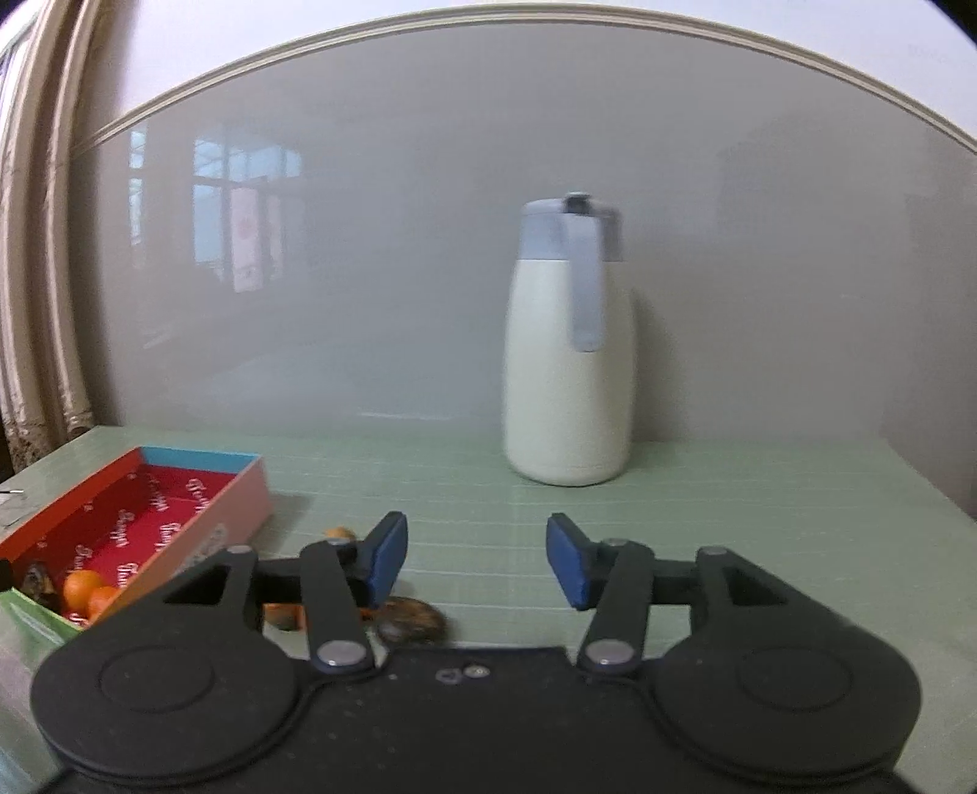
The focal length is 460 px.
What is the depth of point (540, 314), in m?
0.398
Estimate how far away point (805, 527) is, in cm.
33.1
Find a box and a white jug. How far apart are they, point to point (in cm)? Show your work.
Box: pixel (154, 511), depth ≈ 37.6 cm
White jug: pixel (568, 400), depth ≈ 40.9 cm
Gap in the image plane ≈ 43.0 cm
Depth gap = 40.9 − 37.6 = 3.3 cm
Distance = √(gap in the image plane² + depth gap²) = √(43.0² + 3.3²) = 43.1 cm
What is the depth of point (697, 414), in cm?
52.9
